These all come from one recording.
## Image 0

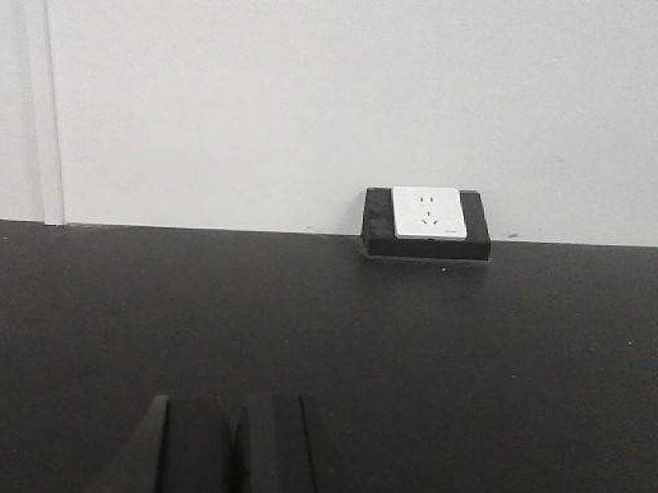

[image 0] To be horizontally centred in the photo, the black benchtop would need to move left.
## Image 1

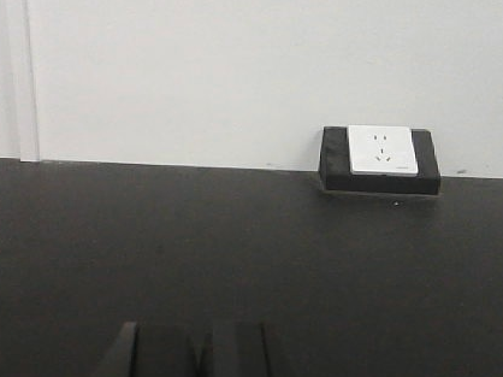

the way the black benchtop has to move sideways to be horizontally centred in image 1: left.
